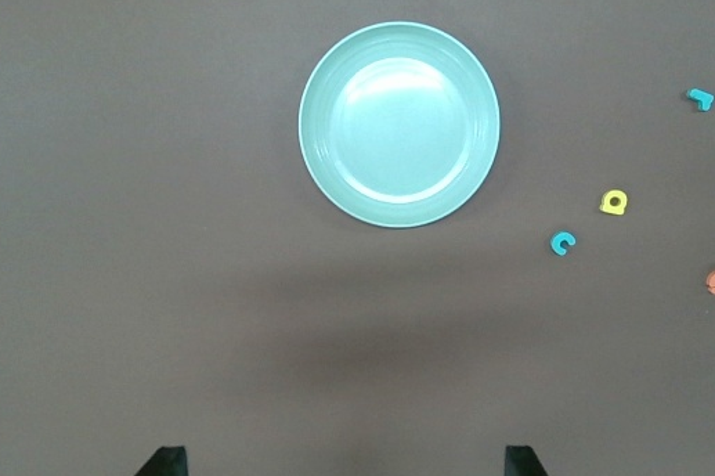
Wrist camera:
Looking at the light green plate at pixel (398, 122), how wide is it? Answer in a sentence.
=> From the image, the width of the light green plate at pixel (398, 122) is estimated at 0.195m.
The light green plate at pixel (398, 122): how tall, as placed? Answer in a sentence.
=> The light green plate at pixel (398, 122) rises 0.022m from the table.
